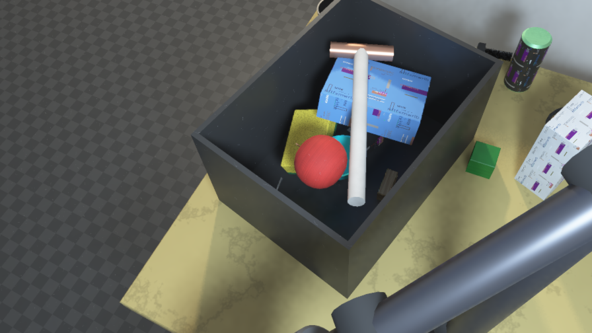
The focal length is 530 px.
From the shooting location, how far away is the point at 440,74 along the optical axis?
940 mm

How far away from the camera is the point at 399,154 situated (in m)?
1.013

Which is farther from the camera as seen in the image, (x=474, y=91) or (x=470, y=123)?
(x=470, y=123)

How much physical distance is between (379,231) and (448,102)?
0.329 m

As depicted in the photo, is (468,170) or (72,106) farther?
(72,106)

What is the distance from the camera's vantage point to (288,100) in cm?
97.8

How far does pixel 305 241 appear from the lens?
802mm

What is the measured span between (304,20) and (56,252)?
4.714 ft

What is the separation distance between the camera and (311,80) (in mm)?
1007

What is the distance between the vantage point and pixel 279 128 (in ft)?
3.319

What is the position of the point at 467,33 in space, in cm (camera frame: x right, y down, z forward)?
(47.3, -36.7, 146.4)

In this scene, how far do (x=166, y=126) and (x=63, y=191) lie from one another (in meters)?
0.471

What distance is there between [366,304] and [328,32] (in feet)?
1.988

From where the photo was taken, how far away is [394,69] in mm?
933

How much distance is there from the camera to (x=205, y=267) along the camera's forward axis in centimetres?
92.8

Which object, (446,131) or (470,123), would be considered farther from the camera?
(470,123)

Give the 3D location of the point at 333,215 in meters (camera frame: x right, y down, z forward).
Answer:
(0.067, 0.089, 0.957)
